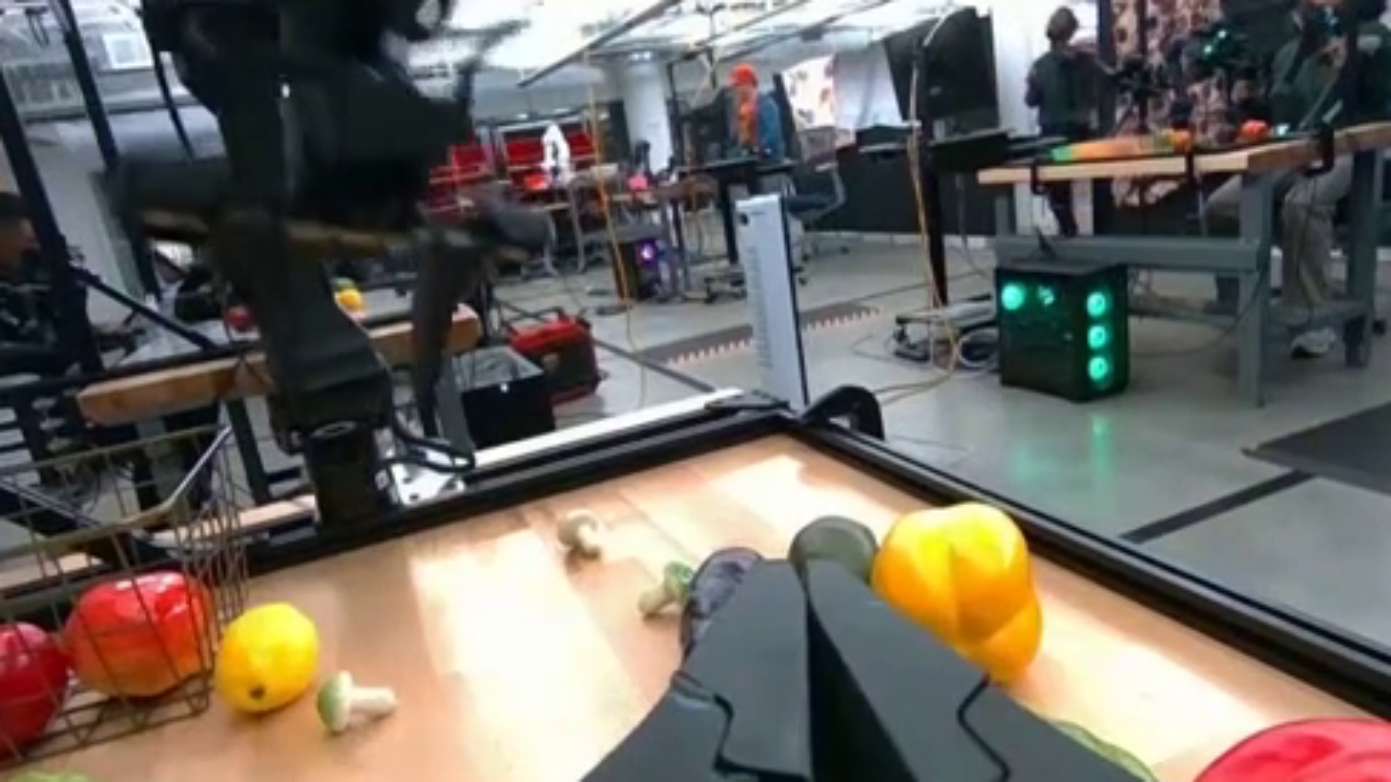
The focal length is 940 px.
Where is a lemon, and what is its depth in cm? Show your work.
Location: (267, 643)
Edge pixels: (266, 605), (266, 711)
Apparent span = 711 - 605 = 106 px
Real span ~ 5.7 cm
Depth = focal length * real span / apparent span = 940 * 5.7 / 106 = 50.5 cm
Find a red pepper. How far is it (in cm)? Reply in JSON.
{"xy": [1312, 763], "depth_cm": 26.5}
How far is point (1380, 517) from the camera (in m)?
2.42
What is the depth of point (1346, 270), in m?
3.50
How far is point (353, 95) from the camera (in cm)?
39.7
